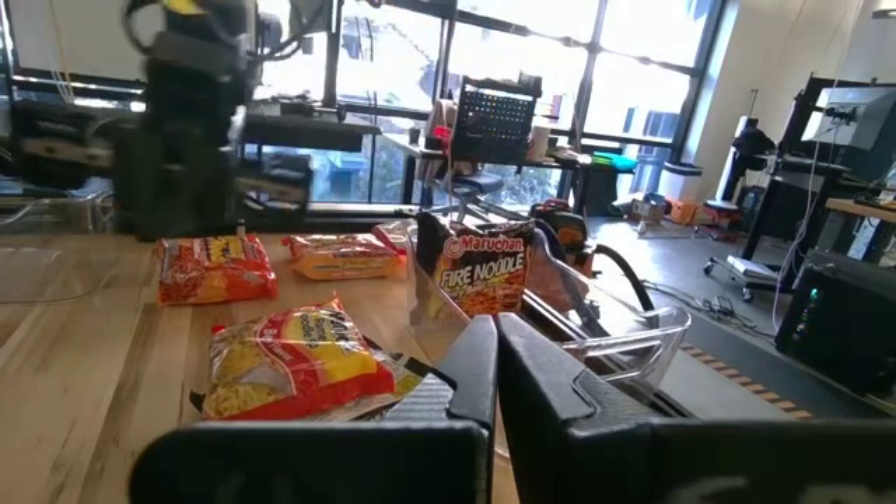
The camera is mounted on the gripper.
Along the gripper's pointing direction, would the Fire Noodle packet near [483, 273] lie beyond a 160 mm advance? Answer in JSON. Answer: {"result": true}
